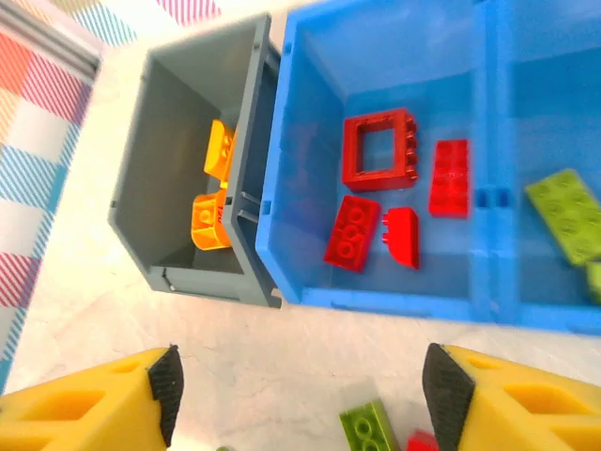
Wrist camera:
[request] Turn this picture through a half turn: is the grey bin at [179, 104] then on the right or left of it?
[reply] right
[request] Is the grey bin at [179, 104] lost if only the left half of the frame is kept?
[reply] no
